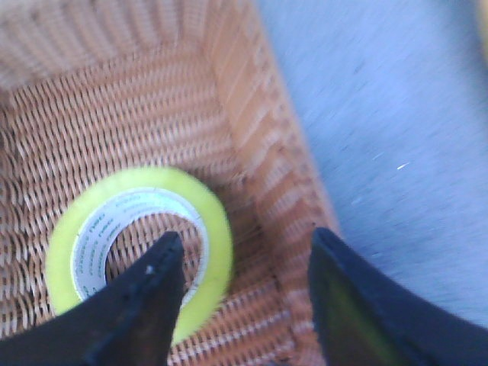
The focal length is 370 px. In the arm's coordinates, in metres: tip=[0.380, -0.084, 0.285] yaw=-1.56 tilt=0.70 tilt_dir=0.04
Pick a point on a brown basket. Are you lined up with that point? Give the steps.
Brown basket: at (114, 85)
Going straight down, the gripper lands at: (240, 288)
Error right in the image ≈ -0.105 m
Error up in the image ≈ 0.152 m
Image right, in the arm's axes = (cos(yaw), sin(yaw)) = (cos(-1.56), sin(-1.56)) = (0.011, -1.000)
Image up, in the arm's axes = (-sin(yaw), cos(yaw)) = (1.000, 0.011)
Move = error right × image right + error up × image up = -0.105 × (0.011, -1.000) + 0.152 × (1.000, 0.011) = (0.151, 0.107) m
Target = tip + move = (0.380, -0.084) + (0.151, 0.107) = (0.531, 0.023) m
Distance to move = √(0.151² + 0.107²) = 0.185 m
Lined up (within 0.02 m)? 0.185 ≥ 0.02, so no
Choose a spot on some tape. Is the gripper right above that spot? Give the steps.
Tape: at (134, 194)
Going straight down, the gripper lands at: (240, 288)
Error right in the image ≈ -0.066 m
Error up in the image ≈ 0.052 m
Image right, in the arm's axes = (cos(yaw), sin(yaw)) = (cos(-1.56), sin(-1.56)) = (0.011, -1.000)
Image up, in the arm's axes = (-sin(yaw), cos(yaw)) = (1.000, 0.011)
Move = error right × image right + error up × image up = -0.066 × (0.011, -1.000) + 0.052 × (1.000, 0.011) = (0.051, 0.067) m
Target = tip + move = (0.380, -0.084) + (0.051, 0.067) = (0.431, -0.017) m
Distance to move = √(0.051² + 0.067²) = 0.084 m
Lined up (within 0.02 m)? 0.084 ≥ 0.02, so no
